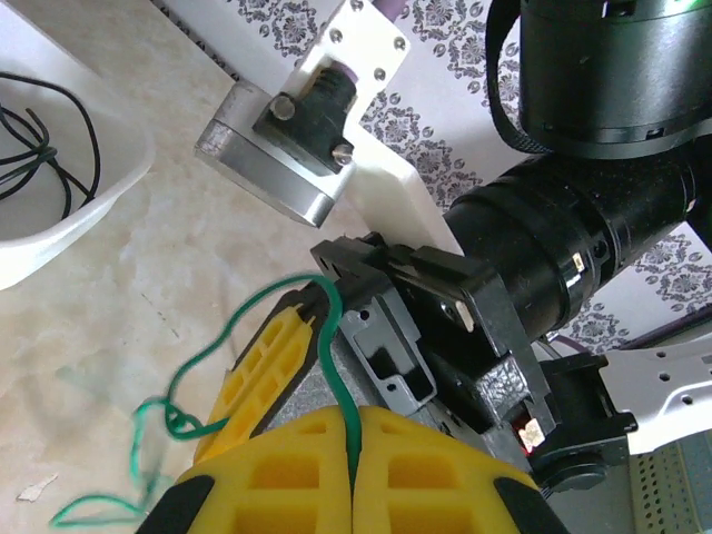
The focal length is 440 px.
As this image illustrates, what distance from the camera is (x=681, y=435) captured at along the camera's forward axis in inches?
11.28

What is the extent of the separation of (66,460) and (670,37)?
0.289 meters

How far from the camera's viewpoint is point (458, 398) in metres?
0.124

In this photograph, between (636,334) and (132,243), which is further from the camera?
(636,334)

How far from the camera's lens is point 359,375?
123mm

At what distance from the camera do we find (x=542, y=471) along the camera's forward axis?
1.031 feet

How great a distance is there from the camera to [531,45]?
0.125 m

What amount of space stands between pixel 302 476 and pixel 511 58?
53.7 cm

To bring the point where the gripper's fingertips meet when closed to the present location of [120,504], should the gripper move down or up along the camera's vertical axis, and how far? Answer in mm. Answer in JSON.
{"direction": "down", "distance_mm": 85}

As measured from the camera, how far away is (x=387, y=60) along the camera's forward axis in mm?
109

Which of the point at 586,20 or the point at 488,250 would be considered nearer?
the point at 586,20

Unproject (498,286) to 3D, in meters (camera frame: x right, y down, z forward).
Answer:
(0.036, 0.004, 0.106)

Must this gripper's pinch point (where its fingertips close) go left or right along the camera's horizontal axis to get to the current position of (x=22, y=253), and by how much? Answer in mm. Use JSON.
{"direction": "left", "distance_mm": 152}

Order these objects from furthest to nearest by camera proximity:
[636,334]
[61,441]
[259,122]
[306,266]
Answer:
[636,334], [306,266], [61,441], [259,122]

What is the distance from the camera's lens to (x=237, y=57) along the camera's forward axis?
579 millimetres

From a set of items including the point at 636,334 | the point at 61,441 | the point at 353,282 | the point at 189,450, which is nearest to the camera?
the point at 353,282

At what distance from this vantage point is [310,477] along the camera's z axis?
0.072 meters

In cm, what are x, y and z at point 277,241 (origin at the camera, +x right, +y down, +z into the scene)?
(-6.6, -2.7, 41.1)

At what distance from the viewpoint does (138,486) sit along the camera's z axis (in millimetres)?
230

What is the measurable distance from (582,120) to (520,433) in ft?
0.299

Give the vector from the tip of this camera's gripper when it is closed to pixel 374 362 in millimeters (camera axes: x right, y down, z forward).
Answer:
(6, -8, 30)

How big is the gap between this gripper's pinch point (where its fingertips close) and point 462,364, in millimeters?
37

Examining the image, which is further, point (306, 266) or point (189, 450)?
point (306, 266)

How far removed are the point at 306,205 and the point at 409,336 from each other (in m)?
0.047

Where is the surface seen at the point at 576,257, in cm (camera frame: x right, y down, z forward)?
(7.5, -0.4, 14.3)

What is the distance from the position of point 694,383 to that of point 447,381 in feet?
0.853

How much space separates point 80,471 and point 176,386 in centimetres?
6.8
